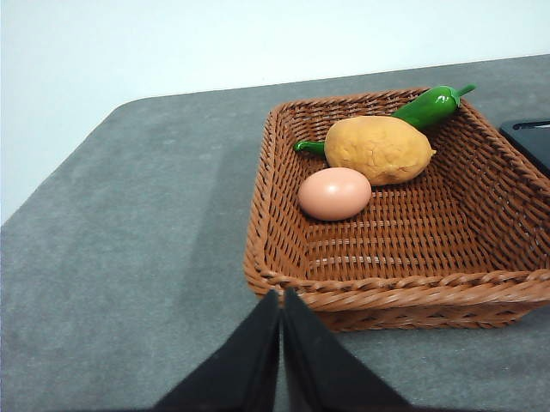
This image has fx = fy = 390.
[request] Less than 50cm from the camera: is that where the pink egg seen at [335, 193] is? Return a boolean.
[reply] true
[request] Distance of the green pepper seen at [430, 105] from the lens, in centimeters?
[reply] 37.1cm.
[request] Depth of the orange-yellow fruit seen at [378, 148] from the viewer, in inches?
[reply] About 12.9in.
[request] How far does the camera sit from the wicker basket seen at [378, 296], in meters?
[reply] Roughly 0.192m.
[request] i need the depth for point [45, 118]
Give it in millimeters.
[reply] The camera is 716mm from point [45, 118].
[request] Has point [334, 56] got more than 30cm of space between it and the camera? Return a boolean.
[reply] true
